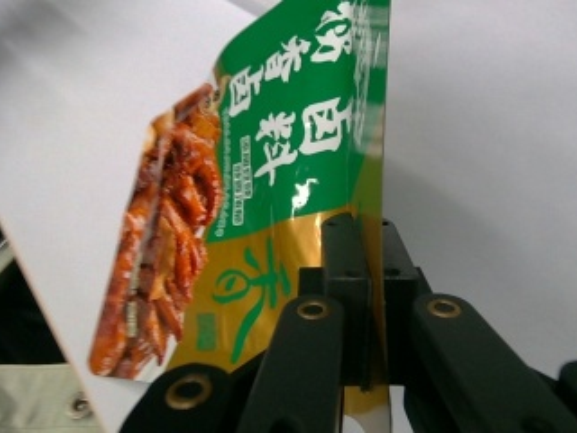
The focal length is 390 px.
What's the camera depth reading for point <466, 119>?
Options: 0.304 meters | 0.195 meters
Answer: 0.195 meters
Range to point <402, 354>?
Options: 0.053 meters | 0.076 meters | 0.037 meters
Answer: 0.076 meters
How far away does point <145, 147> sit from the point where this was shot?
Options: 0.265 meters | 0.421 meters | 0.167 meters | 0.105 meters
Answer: 0.265 meters
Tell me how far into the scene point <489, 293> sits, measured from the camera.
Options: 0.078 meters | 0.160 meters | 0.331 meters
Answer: 0.160 meters
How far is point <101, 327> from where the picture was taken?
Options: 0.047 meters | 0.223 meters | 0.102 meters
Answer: 0.223 meters
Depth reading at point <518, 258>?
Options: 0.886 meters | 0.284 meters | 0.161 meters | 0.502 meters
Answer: 0.161 meters
